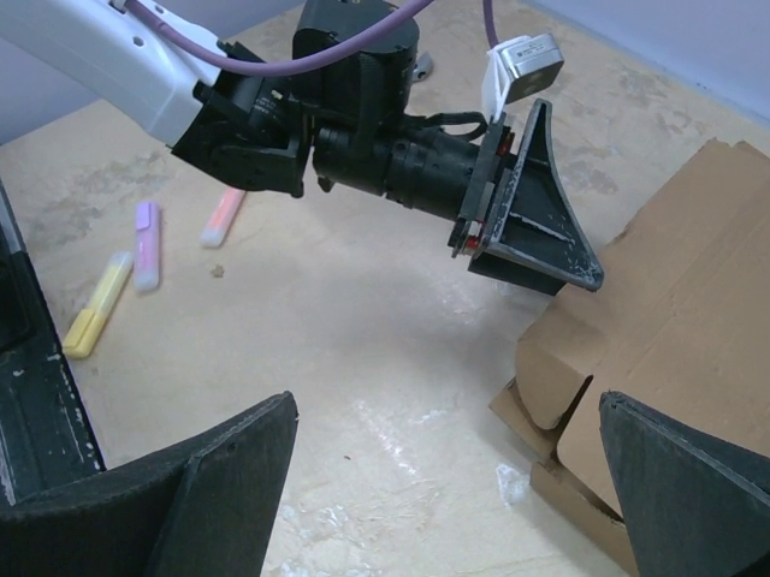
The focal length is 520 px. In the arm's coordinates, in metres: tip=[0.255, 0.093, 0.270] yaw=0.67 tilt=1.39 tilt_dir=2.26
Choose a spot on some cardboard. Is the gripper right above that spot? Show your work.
Cardboard: pixel (765, 323)
Spot straight below the gripper: (488, 535)
Offset right in the picture ≈ 0.198 m
Offset up in the picture ≈ 0.120 m
Picture right, in the arm's axes = (cos(yaw), sin(yaw)) = (cos(0.67), sin(0.67)) = (0.784, 0.621)
Picture up, in the arm's axes = (-sin(yaw), cos(yaw)) = (-0.621, 0.784)
Move = offset right × picture right + offset up × picture up = 0.198 × (0.784, 0.621) + 0.120 × (-0.621, 0.784) = (0.081, 0.217) m
New position = tip + move = (0.255, 0.093) + (0.081, 0.217) = (0.336, 0.310) m
Distance to move = √(0.081² + 0.217²) = 0.232 m
Lined up (within 0.02 m)? 0.232 ≥ 0.02, so no
